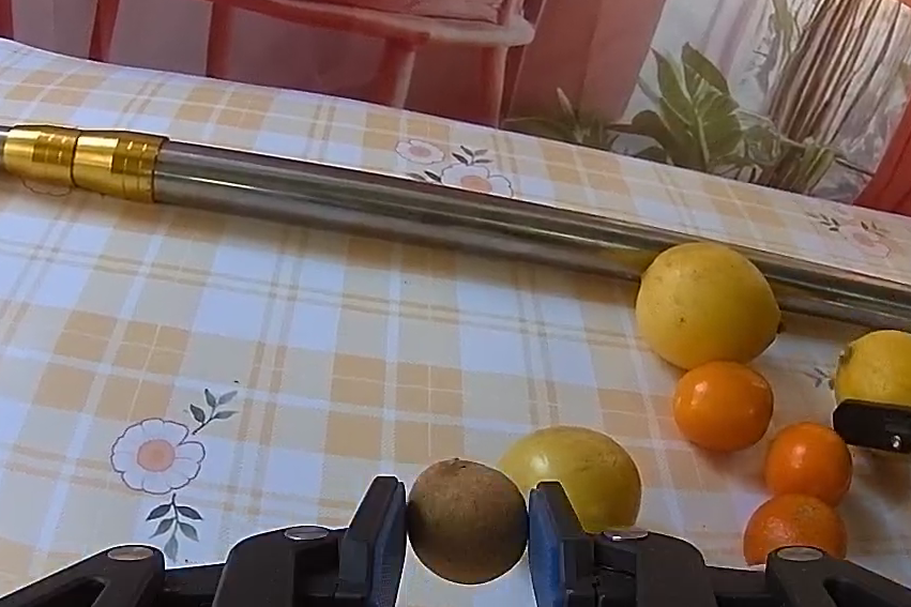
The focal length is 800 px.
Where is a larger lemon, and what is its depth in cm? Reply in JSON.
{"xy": [597, 474], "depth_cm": 22.8}
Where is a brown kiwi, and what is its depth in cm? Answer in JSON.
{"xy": [467, 522], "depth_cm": 13.5}
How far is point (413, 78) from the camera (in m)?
0.757
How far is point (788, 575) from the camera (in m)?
0.088
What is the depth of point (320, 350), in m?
0.300
